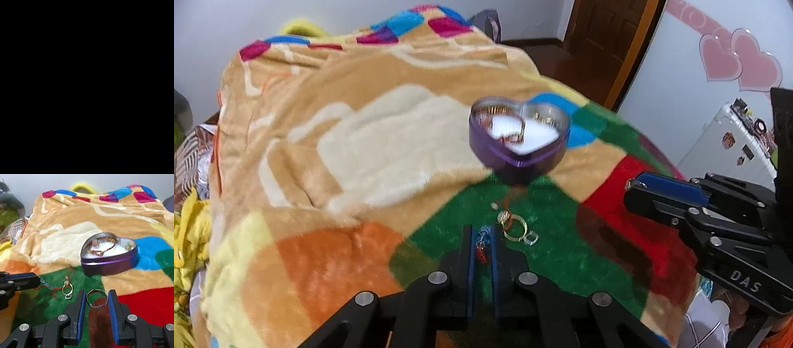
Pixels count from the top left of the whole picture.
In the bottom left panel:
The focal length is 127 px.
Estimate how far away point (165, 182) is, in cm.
106.1
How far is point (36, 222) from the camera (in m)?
0.588
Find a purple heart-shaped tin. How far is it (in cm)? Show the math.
Position in the image: (109, 263)
Edge pixels: (80, 256), (138, 250)
Size in pixels = √((138 - 80)² + (256 - 250)²) = 58 px
True size ≈ 9.6 cm
Distance from the camera = focal length · true size / size in pixels = 127 · 9.6 / 58 = 21.0 cm
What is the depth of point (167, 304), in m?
0.140
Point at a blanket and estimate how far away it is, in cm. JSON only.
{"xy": [170, 307], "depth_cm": 13.6}
